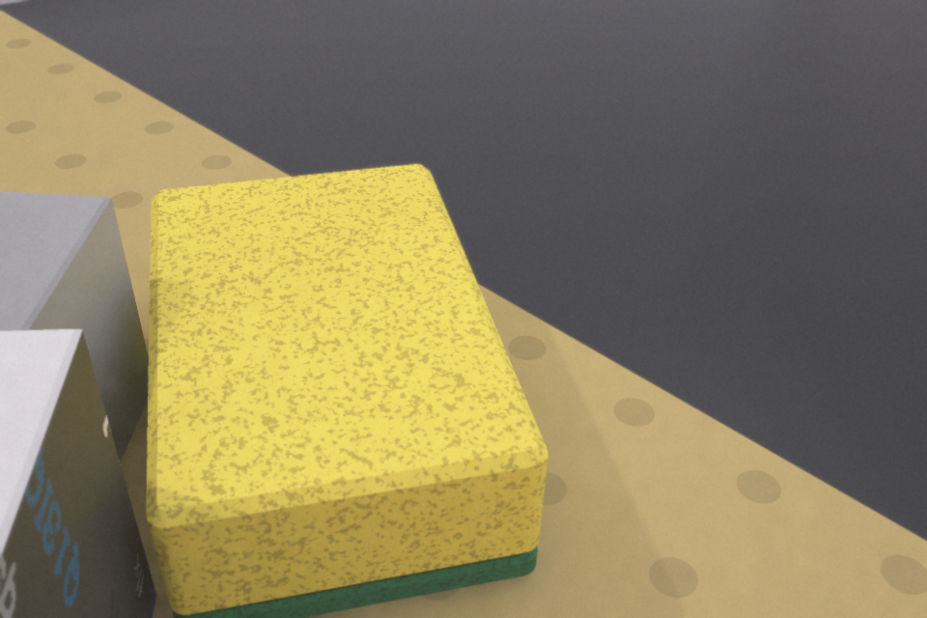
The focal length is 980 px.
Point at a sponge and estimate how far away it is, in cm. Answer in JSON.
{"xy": [328, 401], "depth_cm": 17.5}
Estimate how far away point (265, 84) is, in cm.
246.7
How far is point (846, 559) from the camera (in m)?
0.191
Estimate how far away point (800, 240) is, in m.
1.961
